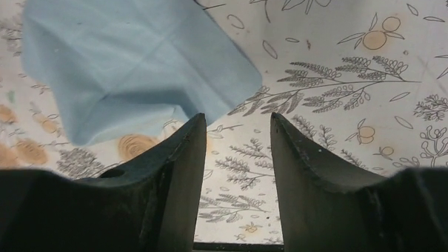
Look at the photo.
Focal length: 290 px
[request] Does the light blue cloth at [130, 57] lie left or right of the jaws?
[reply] left
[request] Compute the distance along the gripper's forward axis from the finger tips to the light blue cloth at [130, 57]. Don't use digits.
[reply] five centimetres
